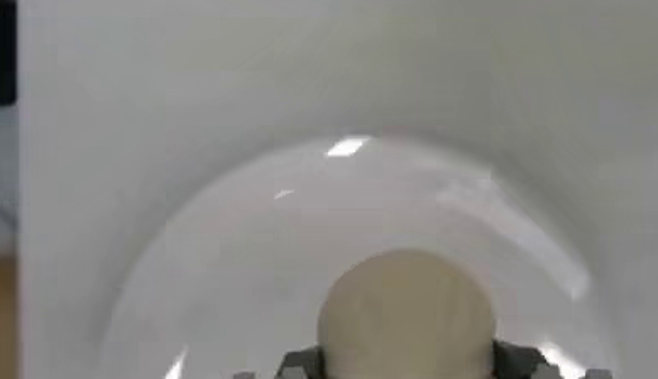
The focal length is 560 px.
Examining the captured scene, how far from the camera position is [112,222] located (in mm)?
360

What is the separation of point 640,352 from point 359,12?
0.30m

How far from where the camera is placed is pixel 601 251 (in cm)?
35.9

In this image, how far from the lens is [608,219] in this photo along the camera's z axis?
14.21 inches

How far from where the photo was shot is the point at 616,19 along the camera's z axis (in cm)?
37.6

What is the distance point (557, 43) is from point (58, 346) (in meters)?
0.38

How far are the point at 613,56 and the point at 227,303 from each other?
0.31 meters

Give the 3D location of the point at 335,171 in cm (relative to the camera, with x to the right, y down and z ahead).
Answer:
(0.5, -1.1, 34.6)

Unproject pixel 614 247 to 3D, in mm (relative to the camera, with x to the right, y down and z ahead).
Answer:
(194, 39, 359)

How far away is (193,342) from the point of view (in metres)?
0.34

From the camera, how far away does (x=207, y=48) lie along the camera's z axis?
372 mm

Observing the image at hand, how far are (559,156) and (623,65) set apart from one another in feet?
0.26

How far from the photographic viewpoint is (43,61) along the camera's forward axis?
37.0cm

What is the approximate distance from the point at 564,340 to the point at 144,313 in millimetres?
261

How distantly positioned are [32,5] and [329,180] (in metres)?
0.21

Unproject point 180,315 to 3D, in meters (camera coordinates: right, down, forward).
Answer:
(-0.089, 0.076, 0.340)

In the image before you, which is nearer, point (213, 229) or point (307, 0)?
point (213, 229)

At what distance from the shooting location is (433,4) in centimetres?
37.6

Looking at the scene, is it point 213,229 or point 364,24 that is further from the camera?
point 364,24

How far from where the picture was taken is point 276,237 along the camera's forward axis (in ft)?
1.14
